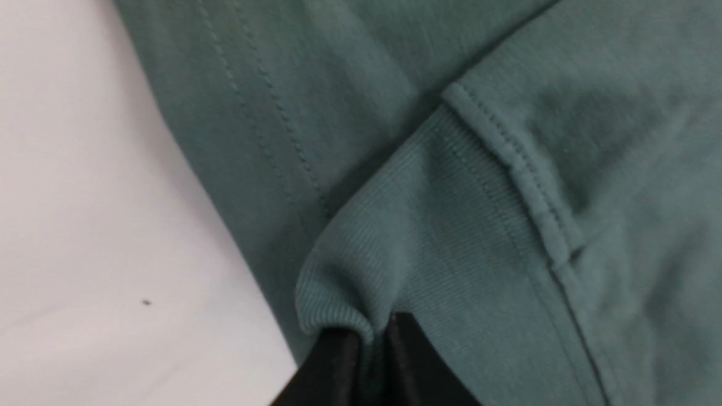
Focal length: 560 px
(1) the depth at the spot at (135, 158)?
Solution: roughly 11.9 cm
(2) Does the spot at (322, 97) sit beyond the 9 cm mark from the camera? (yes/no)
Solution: yes
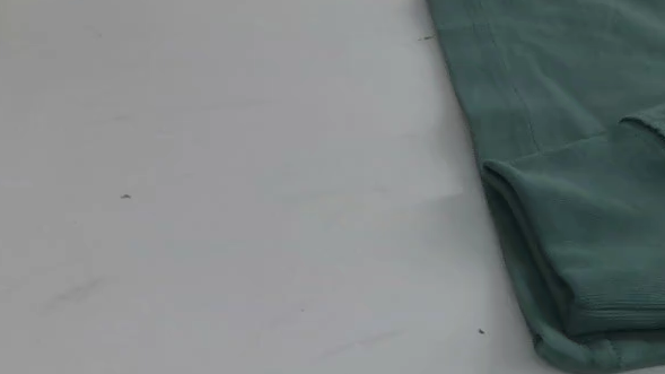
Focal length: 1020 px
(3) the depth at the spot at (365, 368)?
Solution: roughly 29.2 cm
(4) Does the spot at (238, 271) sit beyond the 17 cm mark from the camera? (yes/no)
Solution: yes
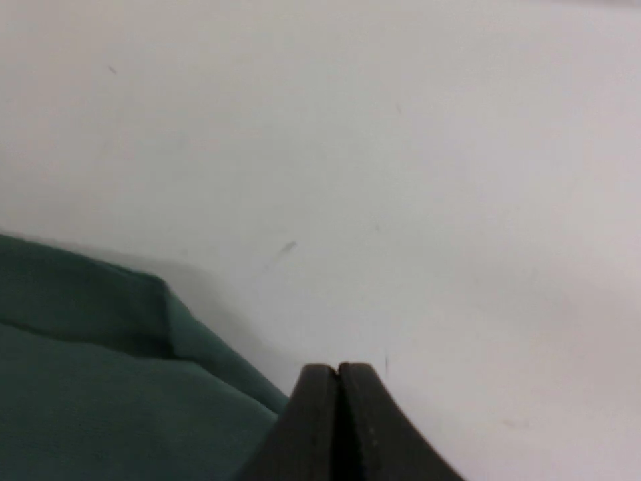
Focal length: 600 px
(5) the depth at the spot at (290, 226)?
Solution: roughly 21.0 cm
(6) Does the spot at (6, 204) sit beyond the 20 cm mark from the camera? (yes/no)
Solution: yes
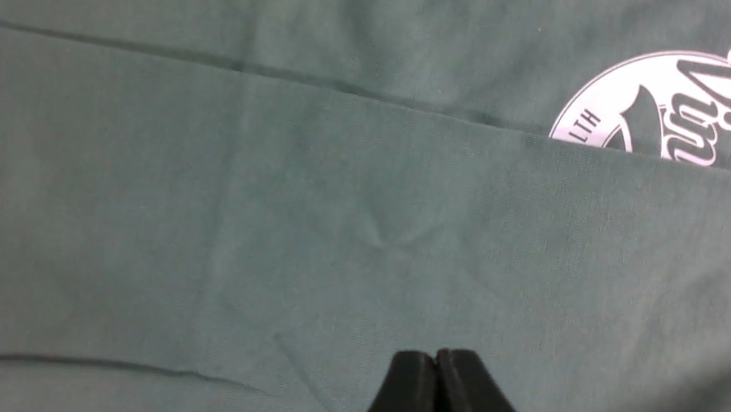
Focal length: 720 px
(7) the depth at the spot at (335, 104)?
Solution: roughly 23.7 cm
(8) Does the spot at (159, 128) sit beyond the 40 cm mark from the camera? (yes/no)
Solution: no
